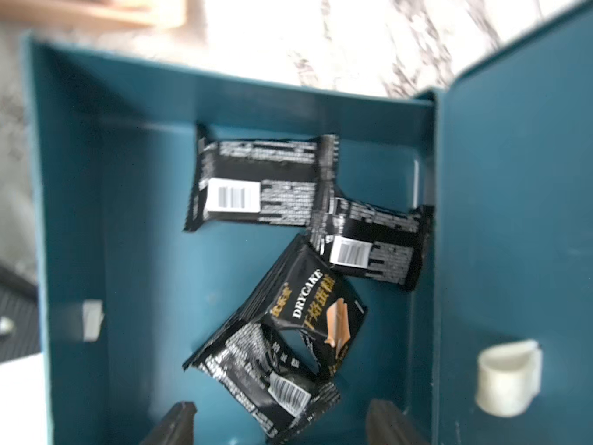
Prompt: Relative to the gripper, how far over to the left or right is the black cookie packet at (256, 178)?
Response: left 1.1 cm

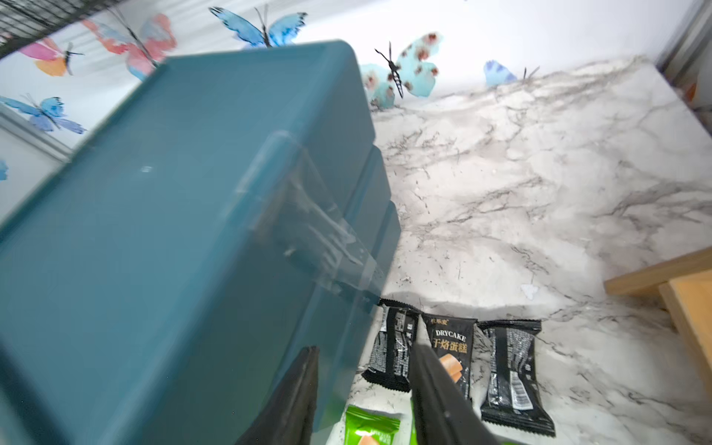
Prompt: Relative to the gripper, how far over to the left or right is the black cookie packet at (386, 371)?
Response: right 2.7 cm

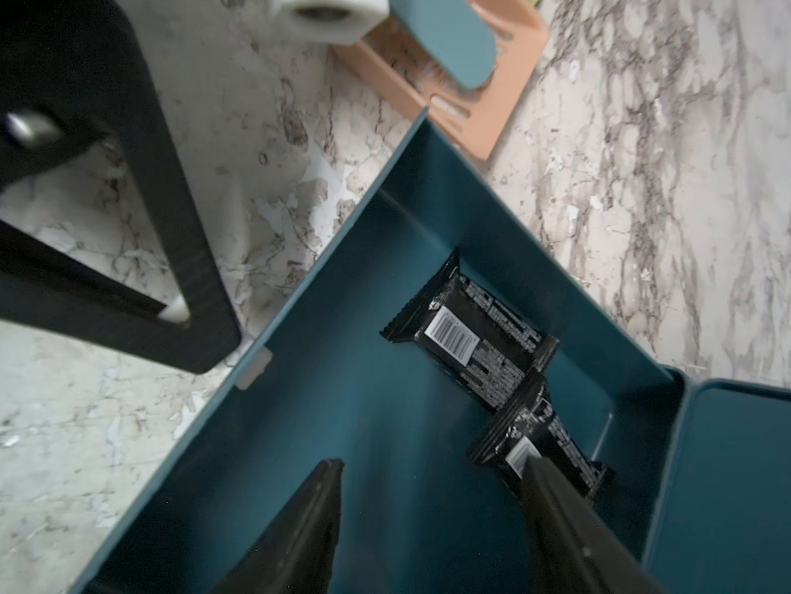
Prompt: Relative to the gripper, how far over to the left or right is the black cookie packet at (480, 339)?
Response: right 2.6 cm

